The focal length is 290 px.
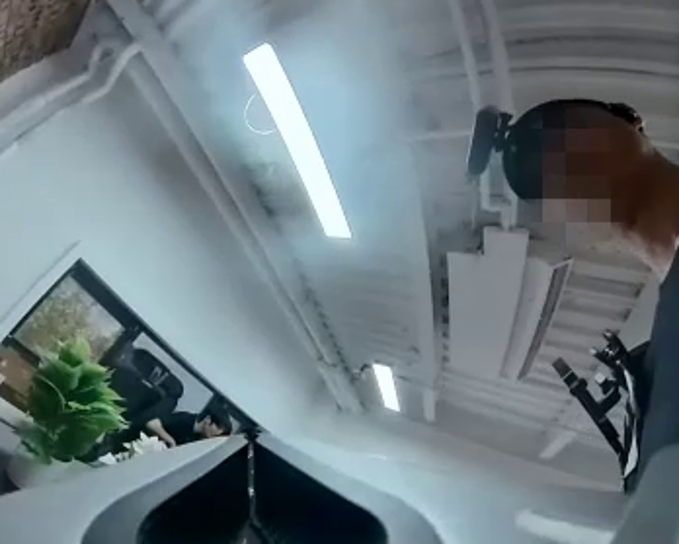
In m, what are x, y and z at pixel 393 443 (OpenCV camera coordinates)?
(0.901, 2.473, 4.029)

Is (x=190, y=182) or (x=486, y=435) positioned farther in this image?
(x=486, y=435)

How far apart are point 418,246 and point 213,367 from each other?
2.491 m

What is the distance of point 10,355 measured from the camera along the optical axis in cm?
127.3

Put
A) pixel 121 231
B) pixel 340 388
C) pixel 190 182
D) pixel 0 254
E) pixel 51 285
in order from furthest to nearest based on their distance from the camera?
pixel 340 388 → pixel 190 182 → pixel 121 231 → pixel 51 285 → pixel 0 254

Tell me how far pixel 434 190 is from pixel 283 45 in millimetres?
1386

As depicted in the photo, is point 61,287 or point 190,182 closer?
point 61,287

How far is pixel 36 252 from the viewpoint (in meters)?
1.323

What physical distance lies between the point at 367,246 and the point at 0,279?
2944mm

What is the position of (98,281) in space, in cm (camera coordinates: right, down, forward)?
(-192.9, 4.7, 184.8)

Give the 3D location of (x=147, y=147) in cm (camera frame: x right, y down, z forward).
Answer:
(-154.2, -111.4, 202.9)

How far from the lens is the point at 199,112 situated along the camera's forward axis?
1777 mm

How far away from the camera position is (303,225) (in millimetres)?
2838

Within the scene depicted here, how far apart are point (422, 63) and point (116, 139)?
2203mm

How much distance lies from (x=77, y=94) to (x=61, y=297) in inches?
63.46

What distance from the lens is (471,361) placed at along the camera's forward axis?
8.998ft

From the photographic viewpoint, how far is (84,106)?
1485 millimetres

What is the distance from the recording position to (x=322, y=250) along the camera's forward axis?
9.829 ft

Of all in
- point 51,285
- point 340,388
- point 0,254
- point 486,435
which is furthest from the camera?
point 340,388

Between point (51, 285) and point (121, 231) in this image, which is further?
point (121, 231)

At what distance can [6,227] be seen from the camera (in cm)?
111.6

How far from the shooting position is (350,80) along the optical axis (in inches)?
68.65

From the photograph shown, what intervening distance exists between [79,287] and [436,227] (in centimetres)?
293.4
